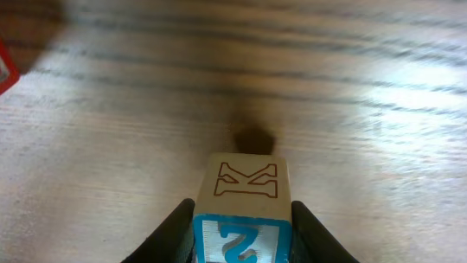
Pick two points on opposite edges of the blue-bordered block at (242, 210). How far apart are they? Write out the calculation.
Real span ≈ 2.9 cm
Endpoints: (195, 210), (291, 210)
Span in the image = 291 - 195 = 96 px
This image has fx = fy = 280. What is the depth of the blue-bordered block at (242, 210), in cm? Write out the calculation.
Distance = focal length · real span / span in the image = 280 · 2.9 / 96 = 8.5 cm
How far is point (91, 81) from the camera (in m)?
0.099
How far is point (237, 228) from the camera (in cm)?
8.5
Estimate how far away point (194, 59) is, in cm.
8.9
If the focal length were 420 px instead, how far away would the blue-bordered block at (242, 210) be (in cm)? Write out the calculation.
Distance = focal length · real span / span in the image = 420 · 2.9 / 96 = 12.7 cm
